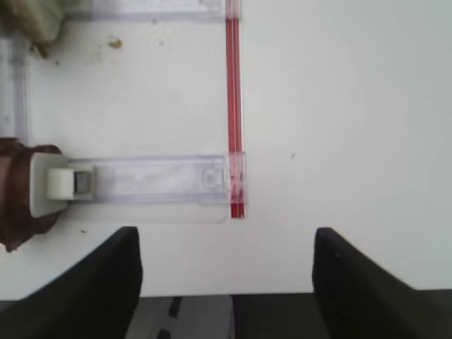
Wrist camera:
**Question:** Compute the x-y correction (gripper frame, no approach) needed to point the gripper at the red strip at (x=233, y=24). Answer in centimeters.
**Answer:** 0.5 to the right, then 7.3 up

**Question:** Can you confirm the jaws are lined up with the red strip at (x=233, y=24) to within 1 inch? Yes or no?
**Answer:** No

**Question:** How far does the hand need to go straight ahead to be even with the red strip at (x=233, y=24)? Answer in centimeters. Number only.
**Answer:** 18.5

